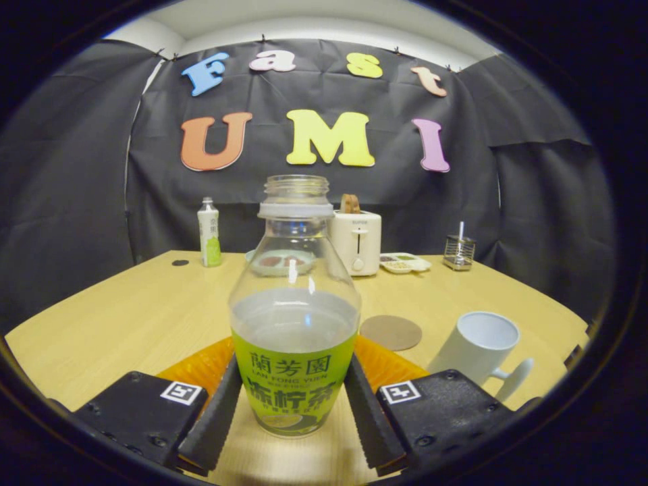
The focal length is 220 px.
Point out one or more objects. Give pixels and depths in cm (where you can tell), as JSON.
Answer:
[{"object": "wooden table", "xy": [141, 317], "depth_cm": 23.8}, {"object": "white mug", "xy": [480, 347]}, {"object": "green label", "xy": [294, 383], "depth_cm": 8.1}]

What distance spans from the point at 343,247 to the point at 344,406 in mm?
389

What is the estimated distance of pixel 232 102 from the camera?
68.1 centimetres

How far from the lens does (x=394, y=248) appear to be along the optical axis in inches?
32.26

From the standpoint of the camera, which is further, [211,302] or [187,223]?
[187,223]

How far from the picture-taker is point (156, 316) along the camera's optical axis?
0.253 meters

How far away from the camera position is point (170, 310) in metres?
0.285

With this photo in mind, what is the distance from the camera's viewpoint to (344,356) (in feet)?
0.300

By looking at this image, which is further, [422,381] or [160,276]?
[160,276]

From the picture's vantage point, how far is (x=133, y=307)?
26.4cm

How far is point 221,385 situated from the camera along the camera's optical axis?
0.073 metres

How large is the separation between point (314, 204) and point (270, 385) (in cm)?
10.3

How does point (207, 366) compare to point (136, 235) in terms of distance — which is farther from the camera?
point (136, 235)

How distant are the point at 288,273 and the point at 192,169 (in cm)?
85.7

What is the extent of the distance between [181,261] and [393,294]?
62.7 centimetres

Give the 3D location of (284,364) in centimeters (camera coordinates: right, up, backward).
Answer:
(-1.5, -6.1, -8.0)

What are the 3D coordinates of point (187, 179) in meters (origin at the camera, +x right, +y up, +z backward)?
(-0.521, 0.294, -0.695)

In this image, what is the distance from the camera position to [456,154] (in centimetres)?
80.5
